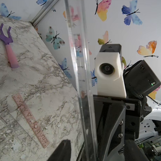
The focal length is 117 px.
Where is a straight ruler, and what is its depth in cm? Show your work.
Position in the image: (30, 118)
Edges: (15, 94), (47, 145)
Size in pixels = √((47 - 15)² + (145 - 94)²) = 60 px
Actual size ≈ 21.0 cm
Distance from the camera = focal length · actual size / size in pixels = 117 · 21.0 / 60 = 41.0 cm
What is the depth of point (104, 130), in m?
0.13
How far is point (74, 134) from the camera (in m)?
0.58
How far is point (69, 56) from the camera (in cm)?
82.8
